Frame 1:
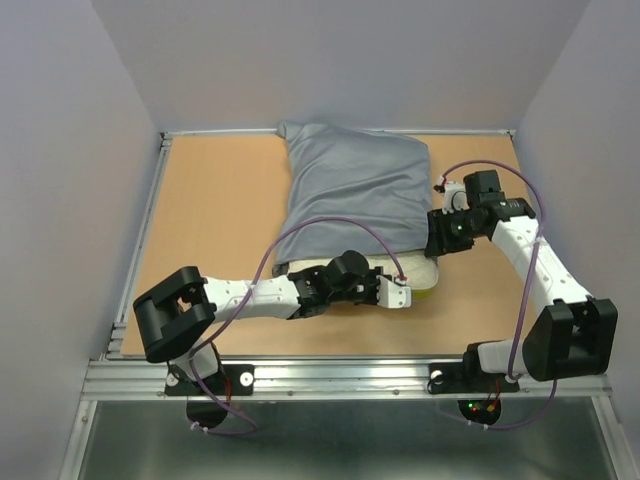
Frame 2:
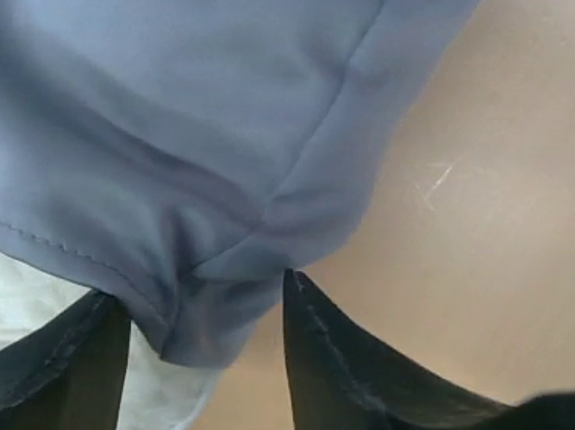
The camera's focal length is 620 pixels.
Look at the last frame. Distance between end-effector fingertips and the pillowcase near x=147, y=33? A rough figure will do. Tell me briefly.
The straight-line distance between the gripper tips and the pillowcase near x=147, y=33 is 67 mm.
